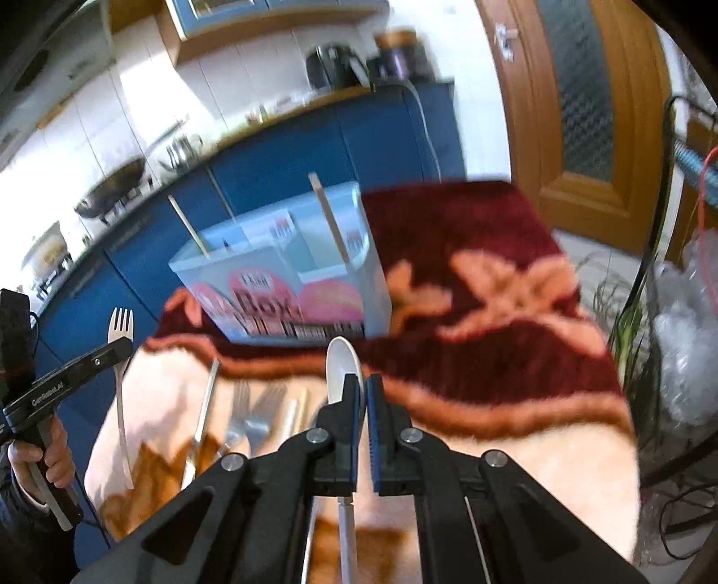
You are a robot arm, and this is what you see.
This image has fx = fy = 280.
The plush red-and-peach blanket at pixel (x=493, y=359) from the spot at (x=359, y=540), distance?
~14.8 cm
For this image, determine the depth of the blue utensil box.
~19.5 cm
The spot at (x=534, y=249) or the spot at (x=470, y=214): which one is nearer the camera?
the spot at (x=534, y=249)
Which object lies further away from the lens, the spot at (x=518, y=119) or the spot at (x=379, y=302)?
the spot at (x=518, y=119)
